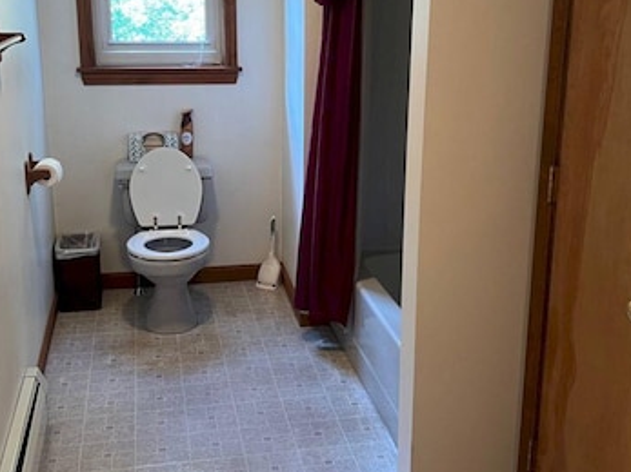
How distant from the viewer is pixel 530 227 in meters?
2.08

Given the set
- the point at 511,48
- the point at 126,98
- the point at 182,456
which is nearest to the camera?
the point at 511,48

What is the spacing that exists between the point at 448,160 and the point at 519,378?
640 millimetres

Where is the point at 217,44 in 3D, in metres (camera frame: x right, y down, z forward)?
(-0.50, -0.98, 4.12)

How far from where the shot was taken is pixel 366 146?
3.52 m

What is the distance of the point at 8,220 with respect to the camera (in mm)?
2673

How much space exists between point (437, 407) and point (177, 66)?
2515 mm

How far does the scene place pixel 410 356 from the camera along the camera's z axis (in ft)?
7.24

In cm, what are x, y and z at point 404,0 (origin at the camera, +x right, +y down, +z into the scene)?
(38, -102, 349)

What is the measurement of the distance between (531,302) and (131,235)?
2614mm

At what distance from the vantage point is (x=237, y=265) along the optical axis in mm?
4449

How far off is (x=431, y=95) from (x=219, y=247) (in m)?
2.59

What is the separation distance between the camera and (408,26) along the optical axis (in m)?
3.55

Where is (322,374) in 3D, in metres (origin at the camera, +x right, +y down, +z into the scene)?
(0.03, 0.58, 3.42)

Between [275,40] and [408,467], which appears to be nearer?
[408,467]

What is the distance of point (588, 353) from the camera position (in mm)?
1863

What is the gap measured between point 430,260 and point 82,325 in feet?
7.49

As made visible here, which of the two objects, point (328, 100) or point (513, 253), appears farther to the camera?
point (328, 100)

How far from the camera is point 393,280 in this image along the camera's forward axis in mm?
3528

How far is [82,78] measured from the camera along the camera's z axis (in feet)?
13.1

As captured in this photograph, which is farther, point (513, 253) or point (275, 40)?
point (275, 40)

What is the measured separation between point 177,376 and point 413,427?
1425mm

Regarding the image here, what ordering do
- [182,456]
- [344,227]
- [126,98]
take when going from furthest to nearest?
[126,98]
[344,227]
[182,456]
